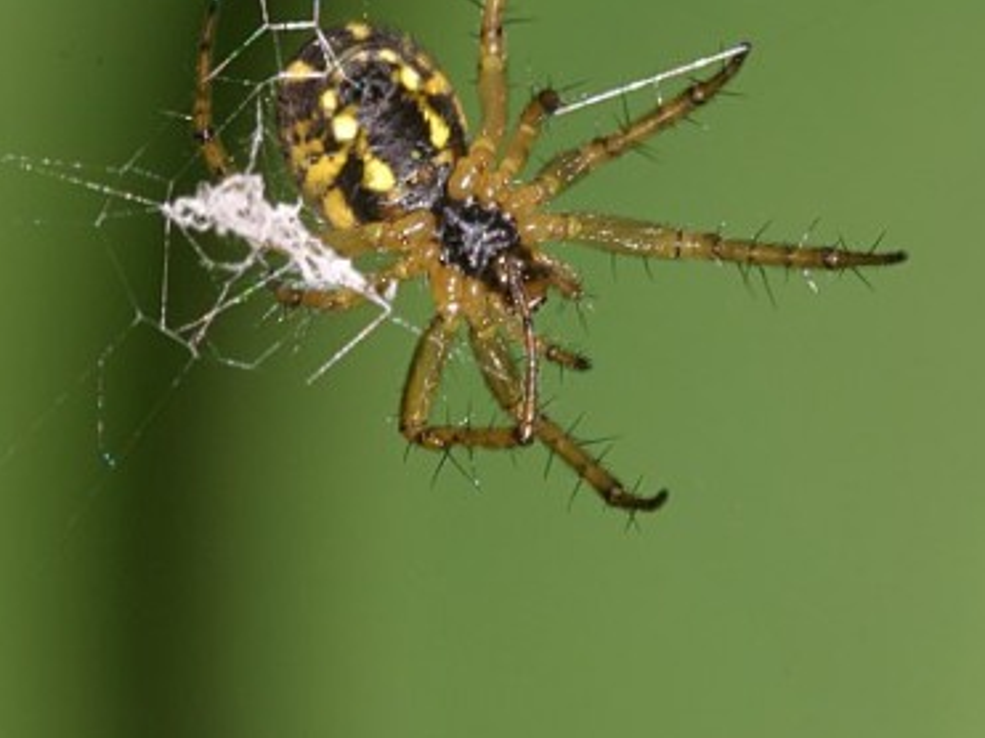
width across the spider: 1.1 centimeters
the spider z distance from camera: 5.2 centimeters
